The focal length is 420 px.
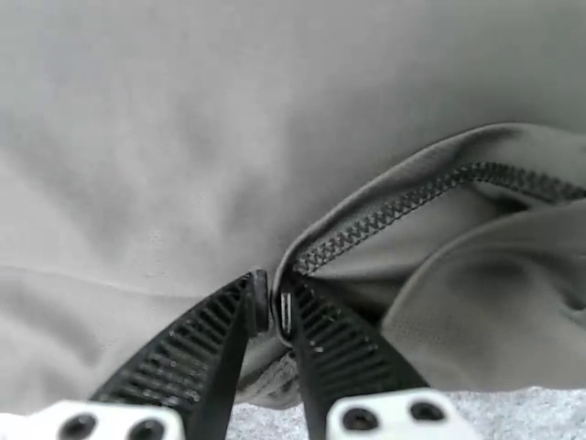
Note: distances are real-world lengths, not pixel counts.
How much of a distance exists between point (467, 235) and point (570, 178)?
36 mm

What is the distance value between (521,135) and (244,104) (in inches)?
3.46

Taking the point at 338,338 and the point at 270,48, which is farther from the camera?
the point at 270,48

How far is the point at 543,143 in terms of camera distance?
0.131 meters

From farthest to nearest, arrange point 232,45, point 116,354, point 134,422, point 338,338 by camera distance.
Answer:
point 116,354
point 232,45
point 338,338
point 134,422

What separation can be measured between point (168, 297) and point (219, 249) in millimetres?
28

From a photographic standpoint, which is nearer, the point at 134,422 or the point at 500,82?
the point at 134,422

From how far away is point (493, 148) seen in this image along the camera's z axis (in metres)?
0.134

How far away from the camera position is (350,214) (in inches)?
5.44

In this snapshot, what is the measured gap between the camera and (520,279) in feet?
0.473

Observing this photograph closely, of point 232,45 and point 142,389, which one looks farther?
point 232,45

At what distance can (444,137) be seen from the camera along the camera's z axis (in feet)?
0.444

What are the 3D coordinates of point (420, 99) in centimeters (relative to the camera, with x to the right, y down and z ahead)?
(4.4, -3.6, 13.2)

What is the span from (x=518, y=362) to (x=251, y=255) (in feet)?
0.342

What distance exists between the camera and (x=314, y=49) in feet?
0.421

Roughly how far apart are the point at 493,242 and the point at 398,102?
0.184 feet

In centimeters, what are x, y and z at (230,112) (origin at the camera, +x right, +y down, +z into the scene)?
(-1.7, -3.4, 13.7)

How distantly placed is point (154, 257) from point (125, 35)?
0.076 meters

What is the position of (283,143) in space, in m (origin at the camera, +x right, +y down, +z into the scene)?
(0.000, -0.024, 0.139)

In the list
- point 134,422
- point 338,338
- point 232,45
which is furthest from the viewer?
point 232,45

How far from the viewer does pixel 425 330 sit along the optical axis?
5.80 inches

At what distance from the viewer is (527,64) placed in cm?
12.7

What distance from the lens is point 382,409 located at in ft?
0.265
